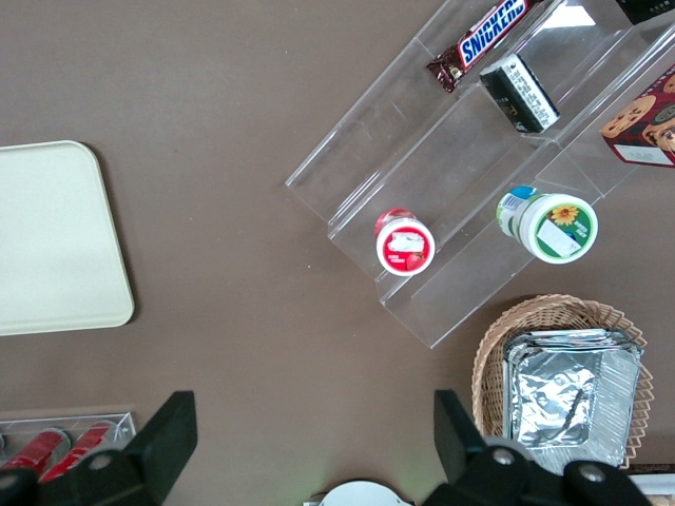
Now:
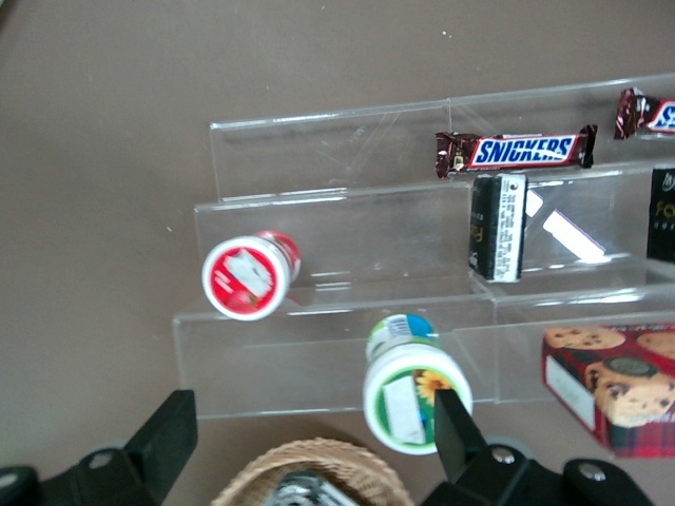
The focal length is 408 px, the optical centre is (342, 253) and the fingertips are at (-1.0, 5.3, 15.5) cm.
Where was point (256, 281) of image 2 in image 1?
[414, 244]
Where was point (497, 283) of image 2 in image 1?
[547, 128]
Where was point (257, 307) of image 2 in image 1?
[424, 257]
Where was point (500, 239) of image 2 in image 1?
[529, 102]
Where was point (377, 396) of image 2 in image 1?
[537, 244]
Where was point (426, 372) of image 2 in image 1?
[554, 210]
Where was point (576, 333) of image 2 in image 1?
[621, 117]
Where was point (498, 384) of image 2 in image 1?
[595, 185]
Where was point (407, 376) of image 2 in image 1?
[545, 220]
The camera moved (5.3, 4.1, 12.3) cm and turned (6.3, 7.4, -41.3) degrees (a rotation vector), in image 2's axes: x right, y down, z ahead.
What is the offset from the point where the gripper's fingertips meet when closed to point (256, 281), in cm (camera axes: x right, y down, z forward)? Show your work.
Same point in image 1: (414, 244)
Lens distortion: small
Corrected for the turn = (414, 244) rotated by (-6.3, -7.4, 41.3) degrees = (338, 317)
Parallax in x = 338 − 256 = 82 px
Pixels from centre = 338 − 342 = -4 px
Depth = (focal length × move right − pixels from centre × move ahead) / parallax = (408 × 5.3 − (-4) × 12.3) / 82 = (2162.4 − (-49.2)) / 82 = 2211.6 / 82 = 27.0 cm
Right of the camera = (x − centre x) × depth / focal length = (256 − 342) × 27.0 / 408 = -5.7 cm
Down from the camera = (y − centre y) × depth / focal length = (281 − 253) × 27.0 / 408 = 1.9 cm
From the fingertips = (right, down, depth) − fingertips = (-5.7, 1.9, 27.0) − (-1.0, 5.3, 15.5) = (-4.7, -3.4, 11.5) cm
Between the fingers? no
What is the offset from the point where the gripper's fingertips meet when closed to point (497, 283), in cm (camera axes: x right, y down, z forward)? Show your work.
Same point in image 1: (547, 128)
Lens distortion: small
Corrected for the turn = (547, 128) rotated by (-6.3, -7.4, 41.3) degrees = (501, 314)
Parallax in y = 314 − 283 = 31 px
Pixels from centre = 314 − 253 = 61 px
Depth = (focal length × move down − pixels from centre × move ahead) / parallax = (408 × 4.1 − 61 × 12.3) / 31 = (1672.8 − 750.3) / 31 = 922.5 / 31 = 29.8 cm
Right of the camera = (x − centre x) × depth / focal length = (497 − 342) × 29.8 / 408 = 11.3 cm
Down from the camera = (y − centre y) × depth / focal length = (283 − 253) × 29.8 / 408 = 2.2 cm
From the fingertips = (right, down, depth) − fingertips = (11.3, 2.2, 29.8) − (-1.0, 5.3, 15.5) = (12.3, -3.1, 14.3) cm
Between the fingers? no
